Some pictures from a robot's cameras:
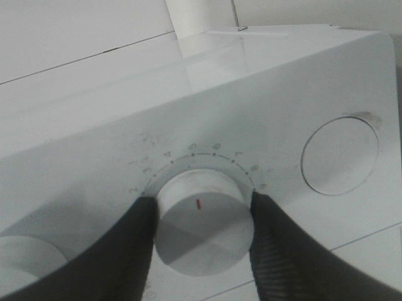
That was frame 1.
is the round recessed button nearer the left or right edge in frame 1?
right
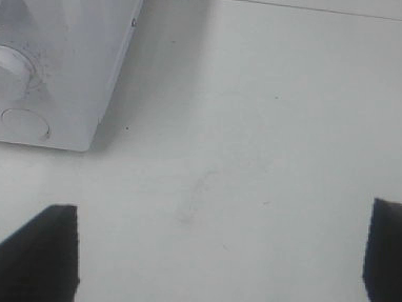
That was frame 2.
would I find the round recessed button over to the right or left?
left
